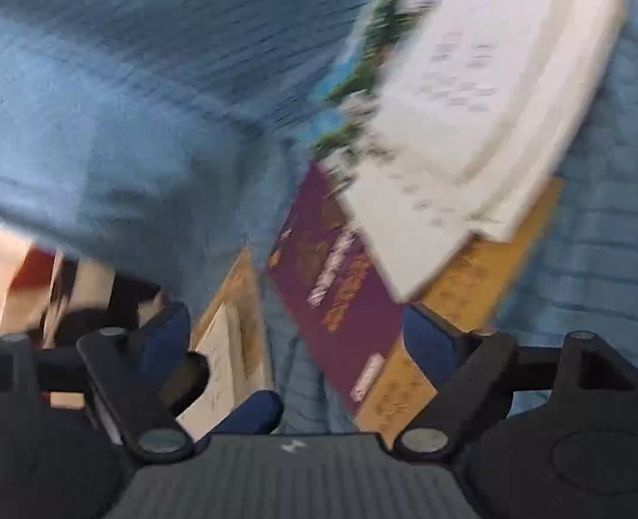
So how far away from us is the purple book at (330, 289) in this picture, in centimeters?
26.8 cm, roughly.
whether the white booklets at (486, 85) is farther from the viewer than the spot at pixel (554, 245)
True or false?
true
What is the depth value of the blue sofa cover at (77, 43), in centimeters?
Roughly 31.9 cm.
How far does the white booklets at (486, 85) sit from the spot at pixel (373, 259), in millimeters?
Around 107 mm.
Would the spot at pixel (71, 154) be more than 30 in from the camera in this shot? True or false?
false
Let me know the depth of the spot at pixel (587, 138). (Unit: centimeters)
Roughly 14.2 cm from the viewpoint.
